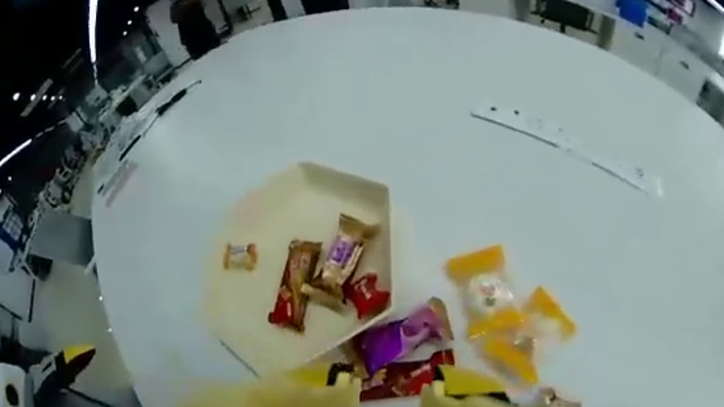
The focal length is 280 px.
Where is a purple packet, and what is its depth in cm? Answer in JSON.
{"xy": [386, 343], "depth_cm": 19.2}
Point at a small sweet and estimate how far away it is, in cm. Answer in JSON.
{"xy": [290, 307], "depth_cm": 22.0}
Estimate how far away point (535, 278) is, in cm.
21.6
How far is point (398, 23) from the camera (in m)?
0.60
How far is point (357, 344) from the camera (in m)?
0.20
